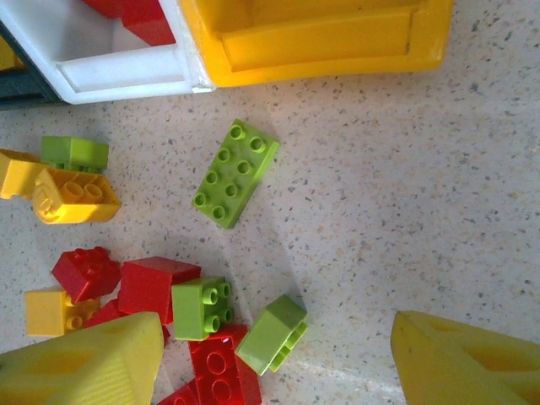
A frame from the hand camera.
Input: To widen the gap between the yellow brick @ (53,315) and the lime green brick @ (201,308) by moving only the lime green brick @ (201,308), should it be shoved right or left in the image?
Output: right
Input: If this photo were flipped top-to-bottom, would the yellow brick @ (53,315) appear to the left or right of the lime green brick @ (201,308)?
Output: left
